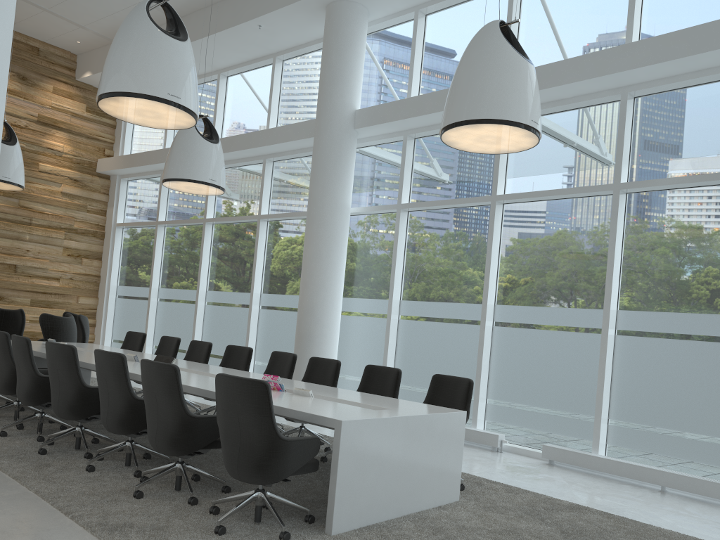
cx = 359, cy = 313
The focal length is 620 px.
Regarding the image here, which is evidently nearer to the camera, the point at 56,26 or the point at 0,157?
the point at 0,157

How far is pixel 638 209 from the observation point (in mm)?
6905

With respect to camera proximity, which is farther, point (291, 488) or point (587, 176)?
point (587, 176)

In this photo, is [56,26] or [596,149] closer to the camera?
[596,149]

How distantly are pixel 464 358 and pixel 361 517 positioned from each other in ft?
14.7

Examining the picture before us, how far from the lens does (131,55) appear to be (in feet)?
17.2

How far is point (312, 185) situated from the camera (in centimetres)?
930

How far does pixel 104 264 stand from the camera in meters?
14.1

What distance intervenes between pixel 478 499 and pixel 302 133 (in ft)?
22.6

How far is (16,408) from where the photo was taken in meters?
6.61

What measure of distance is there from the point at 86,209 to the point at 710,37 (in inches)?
484

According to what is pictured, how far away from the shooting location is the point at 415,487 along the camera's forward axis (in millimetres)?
4599

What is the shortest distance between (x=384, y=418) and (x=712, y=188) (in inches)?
177

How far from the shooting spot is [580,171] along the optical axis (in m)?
7.42

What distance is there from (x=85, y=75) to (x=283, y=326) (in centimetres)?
741

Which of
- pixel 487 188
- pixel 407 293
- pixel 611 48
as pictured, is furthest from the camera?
pixel 407 293

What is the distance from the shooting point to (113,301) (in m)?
14.1

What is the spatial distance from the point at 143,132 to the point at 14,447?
33.4 feet

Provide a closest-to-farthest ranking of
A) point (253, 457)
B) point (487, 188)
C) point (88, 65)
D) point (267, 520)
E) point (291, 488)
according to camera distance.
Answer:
point (253, 457) < point (267, 520) < point (291, 488) < point (487, 188) < point (88, 65)

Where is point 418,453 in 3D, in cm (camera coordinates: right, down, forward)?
(43, 104, 460)

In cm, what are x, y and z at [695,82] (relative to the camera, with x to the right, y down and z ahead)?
(351, -241, 652)

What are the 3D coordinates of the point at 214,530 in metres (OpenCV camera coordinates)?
(-0.89, 1.33, 3.82)

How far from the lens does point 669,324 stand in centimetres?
657
